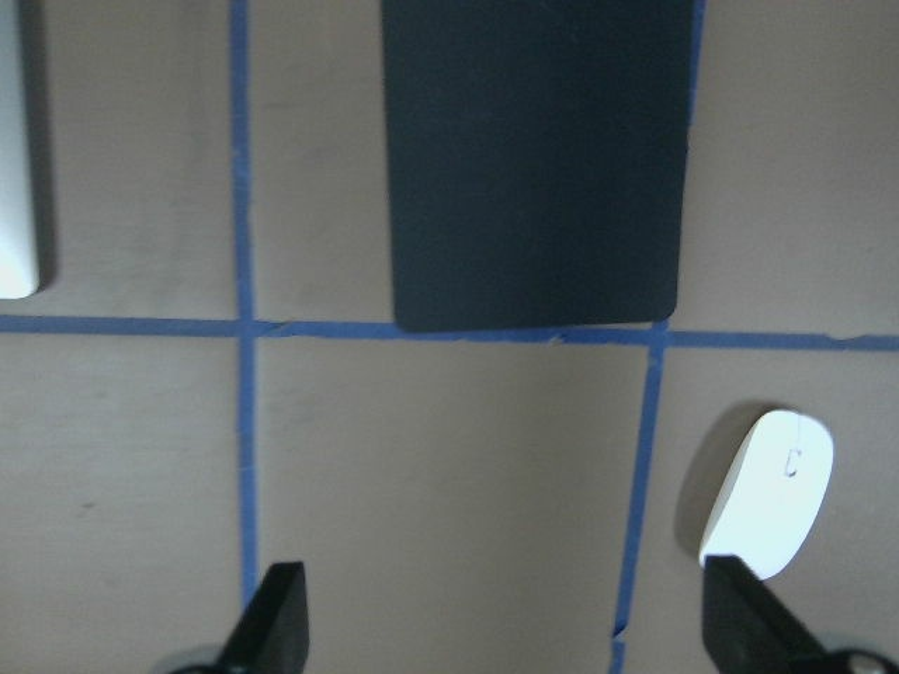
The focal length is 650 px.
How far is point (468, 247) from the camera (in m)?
0.34
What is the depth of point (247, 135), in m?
0.32
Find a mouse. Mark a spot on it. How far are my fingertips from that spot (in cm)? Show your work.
Where the fingertips would meet: pixel (502, 576), depth ≈ 16.0 cm
Mouse: pixel (769, 499), depth ≈ 37.0 cm
Ahead = object depth − fingertip depth = 37.0 − 16.0 = 21.0 cm
Right of the fingertips ≈ 16.7 cm
Down from the fingertips ≈ 3.5 cm
Distance = √(ahead² + right² + down²) = √(21.0² + 16.7² + 3.5²) = 27.1 cm
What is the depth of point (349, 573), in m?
0.38
